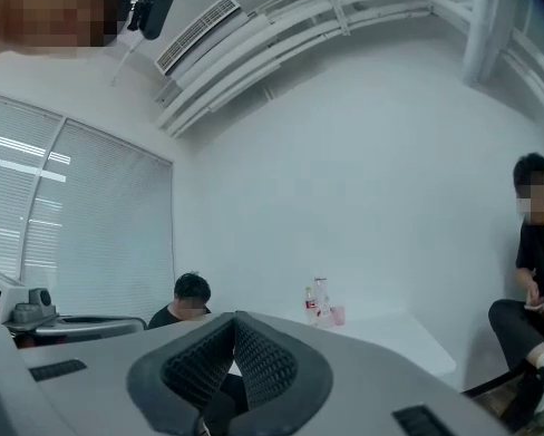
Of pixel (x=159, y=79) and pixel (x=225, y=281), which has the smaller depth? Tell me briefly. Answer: Pixel (x=225, y=281) is the nearer one.
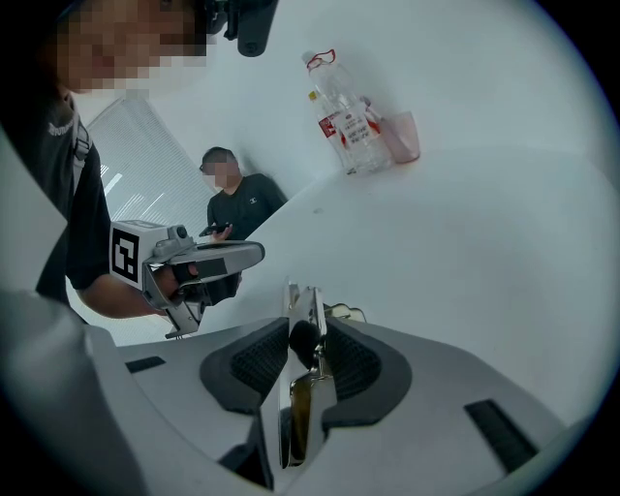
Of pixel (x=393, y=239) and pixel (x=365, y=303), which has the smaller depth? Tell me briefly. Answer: Pixel (x=365, y=303) is the nearer one.
